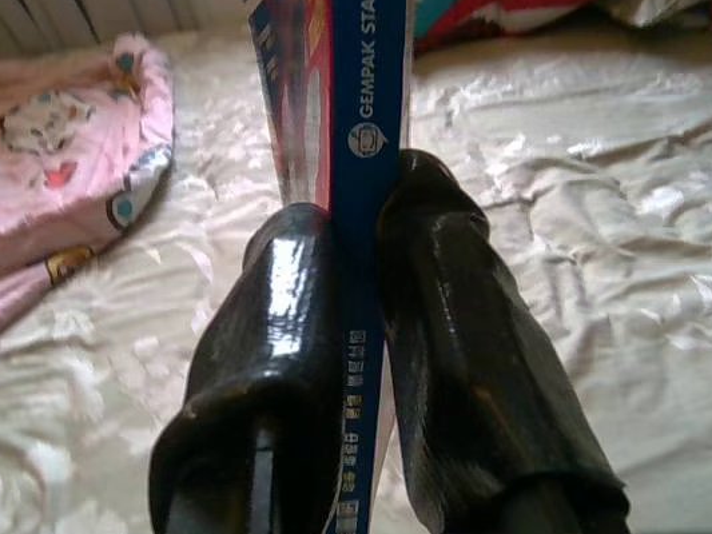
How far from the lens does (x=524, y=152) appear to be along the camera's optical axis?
0.841 meters

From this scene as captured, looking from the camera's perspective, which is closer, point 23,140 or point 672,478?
point 672,478

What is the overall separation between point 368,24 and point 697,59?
3.880 feet

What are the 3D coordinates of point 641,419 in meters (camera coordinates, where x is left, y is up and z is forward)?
(-0.261, -0.140, 0.487)

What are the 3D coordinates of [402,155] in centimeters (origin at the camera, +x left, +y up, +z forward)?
(-0.7, 1.6, 7.8)

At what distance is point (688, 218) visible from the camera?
0.696 metres

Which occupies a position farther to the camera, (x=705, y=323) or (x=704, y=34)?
(x=704, y=34)

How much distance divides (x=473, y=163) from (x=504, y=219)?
14.6cm

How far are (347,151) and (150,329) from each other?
1.999ft

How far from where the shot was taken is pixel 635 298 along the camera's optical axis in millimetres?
596

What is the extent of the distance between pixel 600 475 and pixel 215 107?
1086 millimetres

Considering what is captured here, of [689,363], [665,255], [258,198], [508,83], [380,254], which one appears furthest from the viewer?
[508,83]

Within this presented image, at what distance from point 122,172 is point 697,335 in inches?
29.95

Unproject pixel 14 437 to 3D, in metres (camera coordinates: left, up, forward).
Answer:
(0.348, -0.173, 0.519)

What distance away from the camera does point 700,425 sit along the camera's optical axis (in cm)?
47.7

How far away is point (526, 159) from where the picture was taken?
32.57 inches

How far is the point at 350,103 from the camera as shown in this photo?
7.0 centimetres

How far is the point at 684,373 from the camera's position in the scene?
1.707ft

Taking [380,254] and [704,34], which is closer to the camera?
[380,254]

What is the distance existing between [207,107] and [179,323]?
57.8 cm

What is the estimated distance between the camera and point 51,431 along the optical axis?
52.2cm

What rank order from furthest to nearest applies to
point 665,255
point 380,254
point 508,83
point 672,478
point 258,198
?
point 508,83 → point 258,198 → point 665,255 → point 672,478 → point 380,254

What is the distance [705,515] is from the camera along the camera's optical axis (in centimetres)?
41.9
